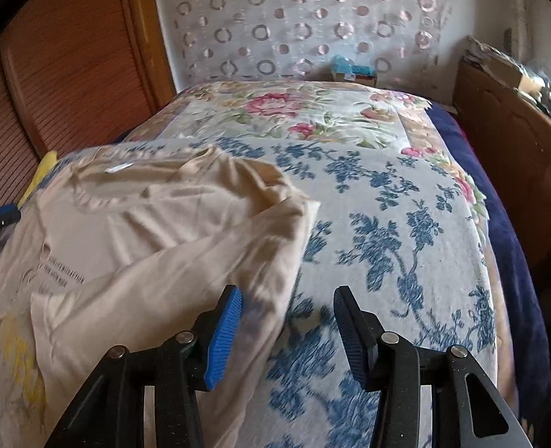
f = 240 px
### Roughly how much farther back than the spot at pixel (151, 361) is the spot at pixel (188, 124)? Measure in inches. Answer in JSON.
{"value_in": 32.0}

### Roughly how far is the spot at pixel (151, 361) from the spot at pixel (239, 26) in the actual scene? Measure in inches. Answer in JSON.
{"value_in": 82.1}

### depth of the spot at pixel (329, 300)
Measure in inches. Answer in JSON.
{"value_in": 4.6}

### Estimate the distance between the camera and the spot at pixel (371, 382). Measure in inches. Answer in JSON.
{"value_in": 2.3}

